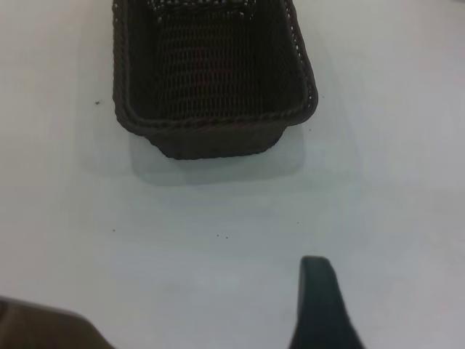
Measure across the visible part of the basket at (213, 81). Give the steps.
Real span: about 19.7 cm
Edge pixels: (113, 79), (314, 79)
Span in pixels = 314 - 113 = 201 px
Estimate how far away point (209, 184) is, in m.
0.500
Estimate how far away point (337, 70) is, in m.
0.602
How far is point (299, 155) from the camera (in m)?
0.528
